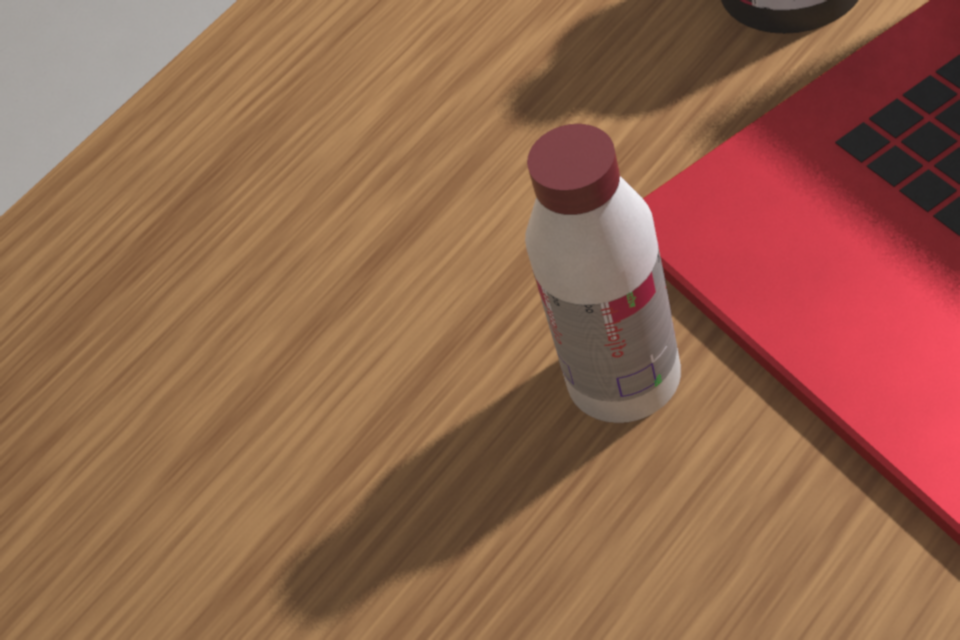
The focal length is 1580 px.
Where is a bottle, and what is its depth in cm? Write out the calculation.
Pixel: (600, 277)
Opposite edges: (537, 285), (660, 260)
Apparent span = sqrt((660 - 537)**2 + (285 - 260)**2) = 126 px
Real span ~ 4.5 cm
Distance from the camera = focal length * real span / apparent span = 1580 * 4.5 / 126 = 56.4 cm
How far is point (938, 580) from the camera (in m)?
0.552
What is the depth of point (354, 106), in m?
0.758
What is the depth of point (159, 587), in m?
0.618
